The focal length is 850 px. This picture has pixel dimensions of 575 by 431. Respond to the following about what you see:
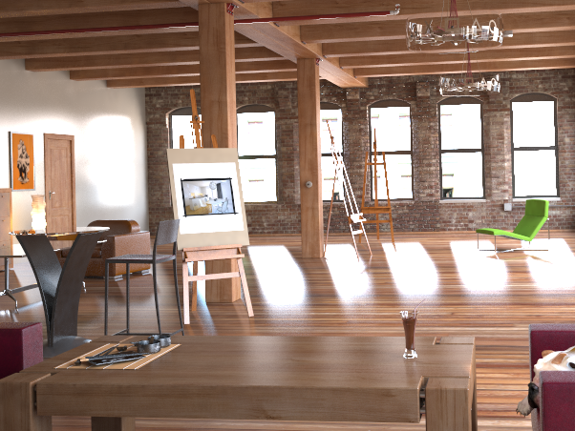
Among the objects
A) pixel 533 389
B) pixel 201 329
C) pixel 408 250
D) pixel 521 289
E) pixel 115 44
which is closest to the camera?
pixel 533 389

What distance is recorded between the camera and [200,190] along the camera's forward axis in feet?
26.0

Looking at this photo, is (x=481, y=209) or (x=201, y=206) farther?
(x=481, y=209)

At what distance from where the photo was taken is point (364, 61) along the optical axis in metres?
14.2

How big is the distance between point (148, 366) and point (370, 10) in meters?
7.16

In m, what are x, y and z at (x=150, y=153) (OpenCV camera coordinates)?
(-2.99, -1.36, 18.81)

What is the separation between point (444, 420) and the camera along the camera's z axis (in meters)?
2.88

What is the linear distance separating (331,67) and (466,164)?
466 centimetres

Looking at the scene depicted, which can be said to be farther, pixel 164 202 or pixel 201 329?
pixel 164 202

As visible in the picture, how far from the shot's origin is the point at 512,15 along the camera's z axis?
35.3ft

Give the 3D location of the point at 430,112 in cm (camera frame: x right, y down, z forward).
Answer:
(295, -214, 1724)

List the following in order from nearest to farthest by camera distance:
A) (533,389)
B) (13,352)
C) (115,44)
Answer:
(533,389)
(13,352)
(115,44)

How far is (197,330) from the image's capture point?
729cm

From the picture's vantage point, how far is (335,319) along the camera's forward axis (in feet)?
24.7

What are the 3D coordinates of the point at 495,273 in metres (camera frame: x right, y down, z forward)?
(2.58, 0.72, 10.40)

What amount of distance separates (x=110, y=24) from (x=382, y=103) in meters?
8.28

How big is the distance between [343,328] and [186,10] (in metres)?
4.99

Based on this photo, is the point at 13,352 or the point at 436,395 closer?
the point at 436,395

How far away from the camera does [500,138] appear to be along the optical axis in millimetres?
16977

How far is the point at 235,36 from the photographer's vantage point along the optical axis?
11.7 meters

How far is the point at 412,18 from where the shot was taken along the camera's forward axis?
666 cm

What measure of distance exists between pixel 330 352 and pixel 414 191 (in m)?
14.3

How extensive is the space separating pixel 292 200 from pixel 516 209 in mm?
4683
